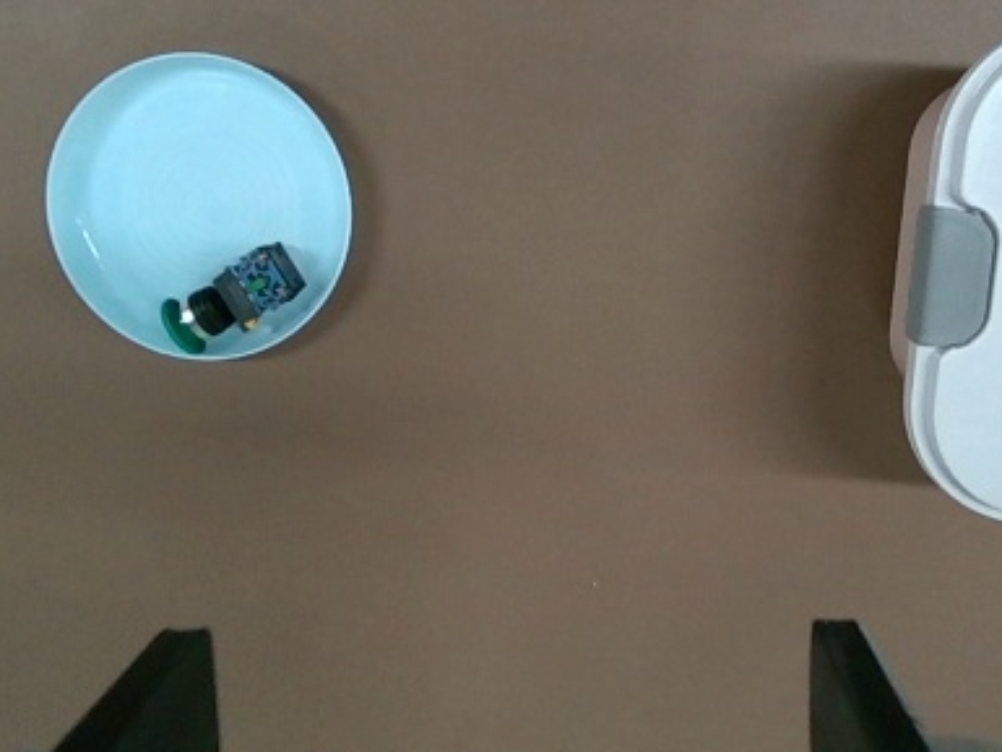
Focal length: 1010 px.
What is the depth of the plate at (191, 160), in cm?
61.2
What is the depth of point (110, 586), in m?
0.66
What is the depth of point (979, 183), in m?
0.45
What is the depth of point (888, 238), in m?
0.61
